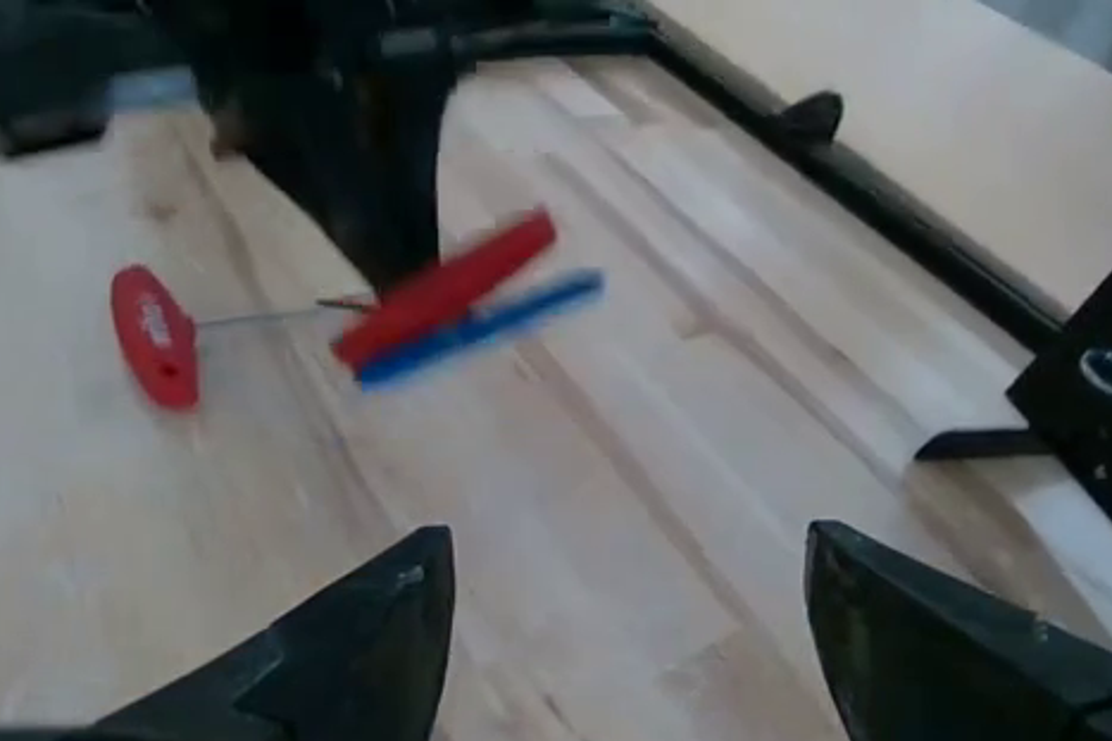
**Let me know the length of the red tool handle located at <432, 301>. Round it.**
Somewhere around 7 centimeters.

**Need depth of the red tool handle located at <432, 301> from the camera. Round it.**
The depth is 21 centimeters.

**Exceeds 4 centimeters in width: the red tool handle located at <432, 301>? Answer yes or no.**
No

